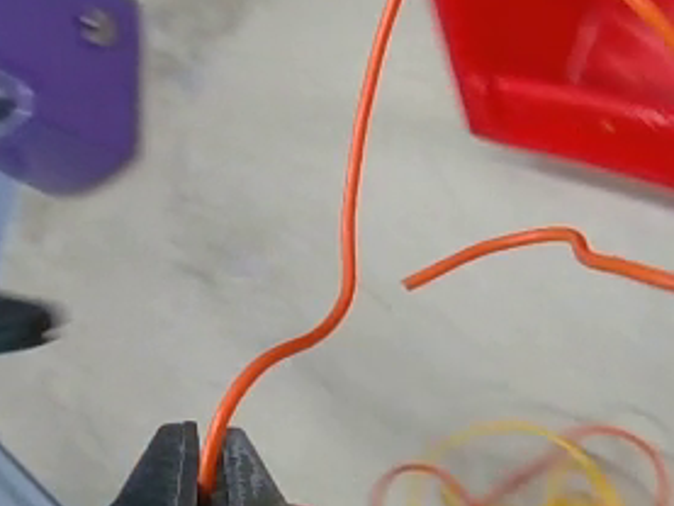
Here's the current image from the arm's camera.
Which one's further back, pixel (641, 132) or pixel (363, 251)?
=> pixel (363, 251)
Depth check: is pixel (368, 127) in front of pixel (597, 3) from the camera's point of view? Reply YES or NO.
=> NO.
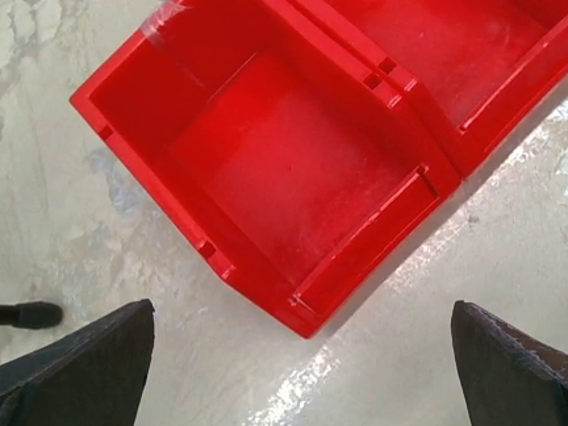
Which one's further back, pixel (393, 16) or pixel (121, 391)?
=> pixel (393, 16)
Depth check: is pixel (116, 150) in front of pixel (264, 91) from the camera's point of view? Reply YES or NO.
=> YES.
